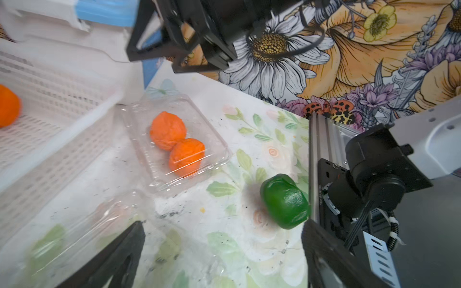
Horizontally speaking, is the lid at x=111, y=12 right of the tool tip? (Y/N)
N
Which way should you move, and how far in each direction, so you point directly at the white basket at x=58, y=136 in millimetres?
For a straight-on approach to the white basket at x=58, y=136, shift the end effector 169 millimetres left and 17 millimetres up.
Looking down from my wrist, is the container at x=140, y=113 off to my left? (Y/N)
Y
What is the separation between the fingertips and the orange at x=168, y=130 in millimetres?
The Euclidean distance from the gripper fingertips to the orange at x=168, y=130 is 219 millimetres.
How far does the hand have to reach forward to get level with the lid at x=111, y=12 in millimetres?
For the fingertips to be even with the lid at x=111, y=12, the arm must advance 231 millimetres.
In the end effector frame, what up/down move lines me up with the lid at x=111, y=12 in millimetres?
In the tool frame, the up-or-down offset from the tool line to the lid at x=111, y=12 is 137 millimetres up.
how far in front of the tool tip is the container at x=140, y=113, along the approach
Use millimetres.
The forward distance from the fingertips along the approach axis to the container at x=140, y=113 is 273 millimetres.
